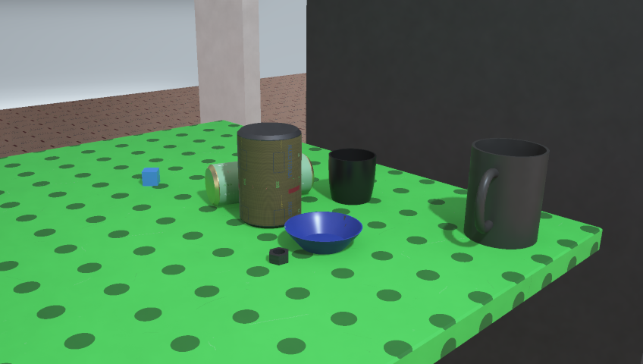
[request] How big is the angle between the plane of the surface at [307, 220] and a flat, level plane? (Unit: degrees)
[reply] roughly 53°
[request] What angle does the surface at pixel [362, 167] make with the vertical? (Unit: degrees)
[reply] roughly 0°
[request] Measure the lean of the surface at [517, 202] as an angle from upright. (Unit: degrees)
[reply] roughly 0°
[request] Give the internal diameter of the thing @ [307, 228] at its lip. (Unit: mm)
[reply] roughly 81 millimetres
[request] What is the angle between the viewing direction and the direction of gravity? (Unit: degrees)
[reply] roughly 72°
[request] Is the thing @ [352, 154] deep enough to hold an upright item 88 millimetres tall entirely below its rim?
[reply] no
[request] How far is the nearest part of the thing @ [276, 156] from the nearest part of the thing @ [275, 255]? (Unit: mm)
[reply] roughly 69 millimetres
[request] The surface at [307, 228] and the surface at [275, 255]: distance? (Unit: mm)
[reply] roughly 79 millimetres
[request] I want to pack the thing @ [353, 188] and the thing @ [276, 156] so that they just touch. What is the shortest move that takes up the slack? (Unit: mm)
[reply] roughly 56 millimetres
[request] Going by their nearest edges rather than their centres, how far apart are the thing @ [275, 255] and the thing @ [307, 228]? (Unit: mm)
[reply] roughly 13 millimetres
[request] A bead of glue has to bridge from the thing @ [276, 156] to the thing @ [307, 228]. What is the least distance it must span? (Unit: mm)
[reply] roughly 20 millimetres
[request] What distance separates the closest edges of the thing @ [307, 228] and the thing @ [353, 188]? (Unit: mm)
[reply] roughly 82 millimetres
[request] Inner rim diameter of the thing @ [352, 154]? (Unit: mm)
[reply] roughly 57 millimetres
